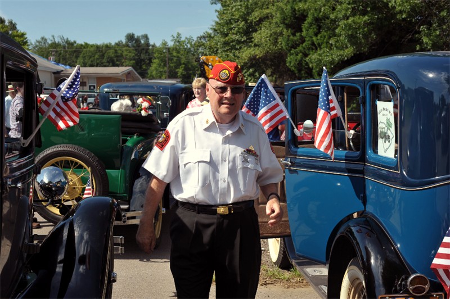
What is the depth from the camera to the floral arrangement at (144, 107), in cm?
903.1
